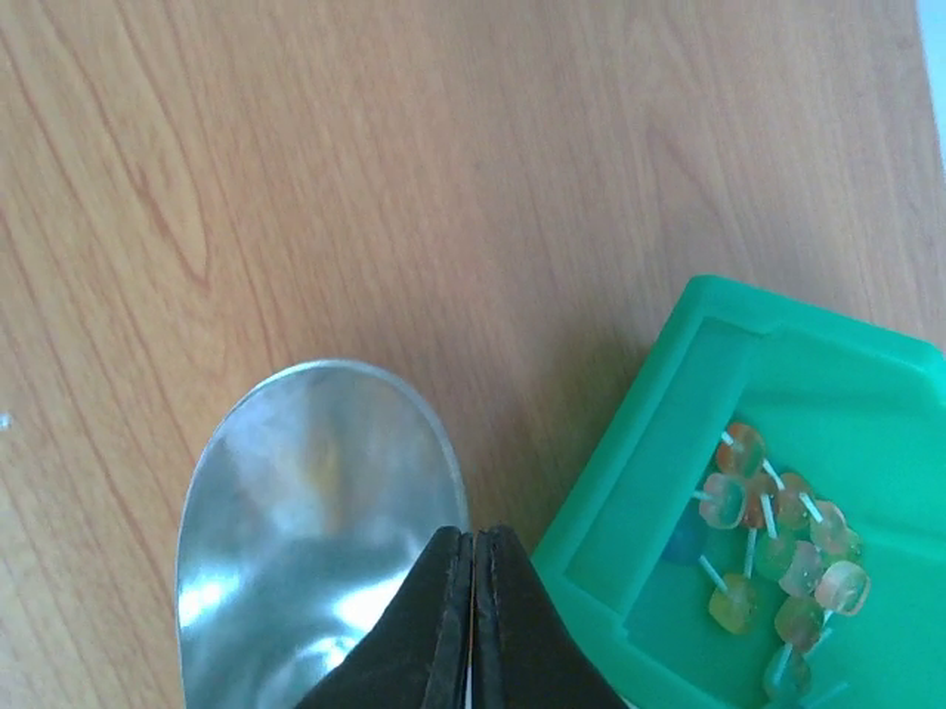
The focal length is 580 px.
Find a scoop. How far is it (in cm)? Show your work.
Position in the image: (327, 480)
Edge pixels: (179, 646), (419, 395)
Size in pixels = √((419 − 179)² + (646 − 395)²) = 347 px
Physical size ≈ 8.4 cm
Depth = focal length × physical size ÷ size in pixels = 580 × 8.4 ÷ 347 = 14.0 cm
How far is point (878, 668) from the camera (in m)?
0.23
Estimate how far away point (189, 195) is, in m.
0.14
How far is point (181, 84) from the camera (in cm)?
14.2
